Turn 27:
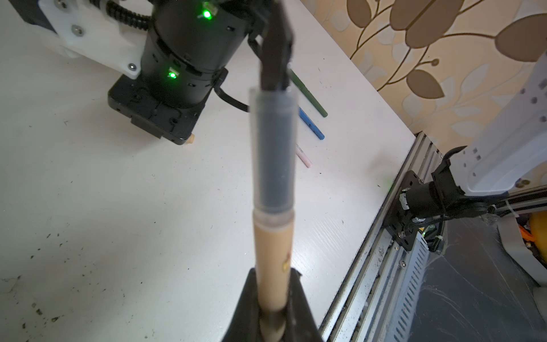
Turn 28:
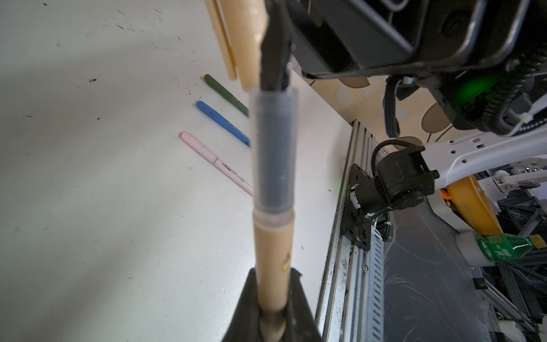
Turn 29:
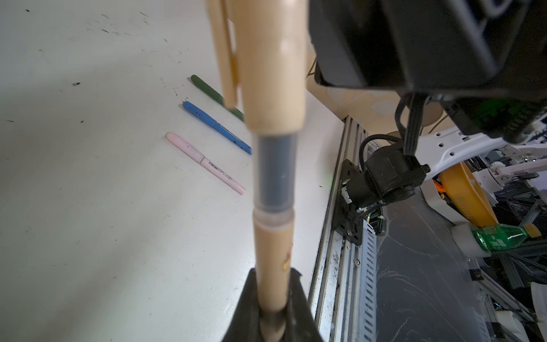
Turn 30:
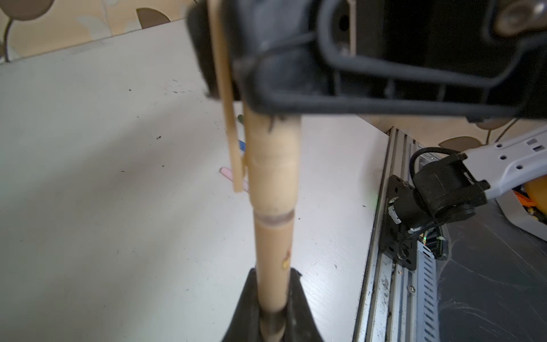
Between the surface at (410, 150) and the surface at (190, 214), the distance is 60 cm.
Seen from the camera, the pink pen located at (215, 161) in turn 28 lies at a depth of 29 cm.
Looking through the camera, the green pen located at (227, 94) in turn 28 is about 36 cm away.
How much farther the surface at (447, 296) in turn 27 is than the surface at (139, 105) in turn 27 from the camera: 21 cm.
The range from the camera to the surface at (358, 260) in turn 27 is 32 cm.
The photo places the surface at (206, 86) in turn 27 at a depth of 16 cm.
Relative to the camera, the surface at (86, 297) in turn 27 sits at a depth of 18 cm.
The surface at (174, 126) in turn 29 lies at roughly 30 cm from the camera.
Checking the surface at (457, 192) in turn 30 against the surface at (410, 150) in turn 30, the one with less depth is the surface at (457, 192) in turn 30.
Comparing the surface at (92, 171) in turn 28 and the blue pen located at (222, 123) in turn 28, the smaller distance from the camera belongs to the surface at (92, 171) in turn 28.
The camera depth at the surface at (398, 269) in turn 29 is 40 cm.
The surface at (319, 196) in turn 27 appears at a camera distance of 34 cm.
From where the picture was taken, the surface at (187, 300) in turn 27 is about 21 cm away.
